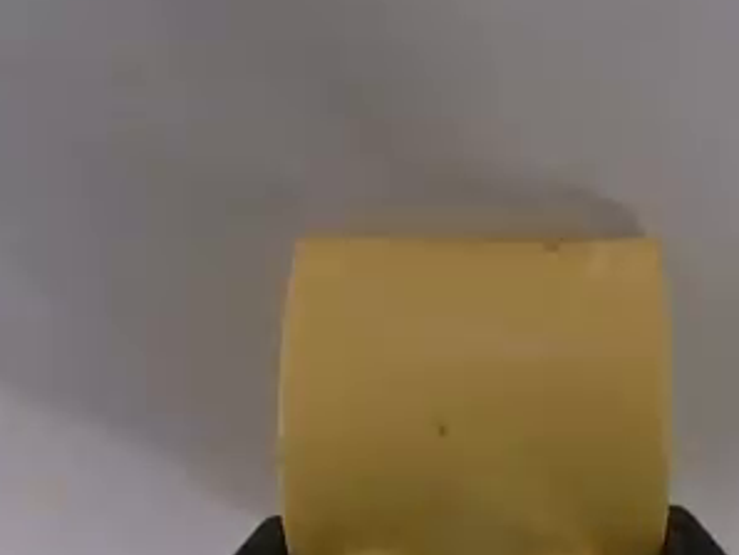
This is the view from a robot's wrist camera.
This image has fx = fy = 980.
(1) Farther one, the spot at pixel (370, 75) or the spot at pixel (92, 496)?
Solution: The spot at pixel (92, 496)
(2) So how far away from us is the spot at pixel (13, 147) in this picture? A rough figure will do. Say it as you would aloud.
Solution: Eight centimetres
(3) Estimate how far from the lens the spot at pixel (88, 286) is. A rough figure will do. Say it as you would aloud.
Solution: Nine centimetres
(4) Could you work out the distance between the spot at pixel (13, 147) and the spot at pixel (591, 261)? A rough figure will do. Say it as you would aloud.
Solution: Five centimetres
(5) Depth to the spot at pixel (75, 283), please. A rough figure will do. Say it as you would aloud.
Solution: Nine centimetres
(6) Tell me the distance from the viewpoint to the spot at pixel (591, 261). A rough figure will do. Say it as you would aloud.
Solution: Eight centimetres
